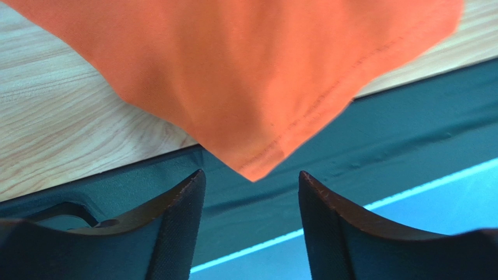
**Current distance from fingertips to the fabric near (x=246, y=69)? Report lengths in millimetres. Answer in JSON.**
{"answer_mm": 60}

